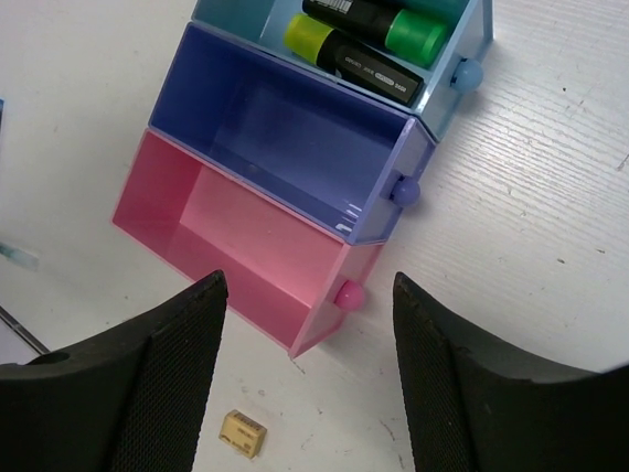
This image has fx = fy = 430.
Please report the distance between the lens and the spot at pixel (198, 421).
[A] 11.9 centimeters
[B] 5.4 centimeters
[A] 11.9 centimeters
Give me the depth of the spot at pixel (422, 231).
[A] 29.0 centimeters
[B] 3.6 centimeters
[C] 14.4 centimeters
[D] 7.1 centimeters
[A] 29.0 centimeters
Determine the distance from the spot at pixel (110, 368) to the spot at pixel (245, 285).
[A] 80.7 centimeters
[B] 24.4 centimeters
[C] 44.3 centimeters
[B] 24.4 centimeters
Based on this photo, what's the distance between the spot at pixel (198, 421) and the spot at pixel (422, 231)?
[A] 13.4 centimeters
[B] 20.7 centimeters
[B] 20.7 centimeters
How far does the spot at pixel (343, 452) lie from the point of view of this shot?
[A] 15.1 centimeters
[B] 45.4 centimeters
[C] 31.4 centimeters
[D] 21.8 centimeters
[C] 31.4 centimeters
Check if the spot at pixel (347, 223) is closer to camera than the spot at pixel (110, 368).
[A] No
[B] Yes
[A] No
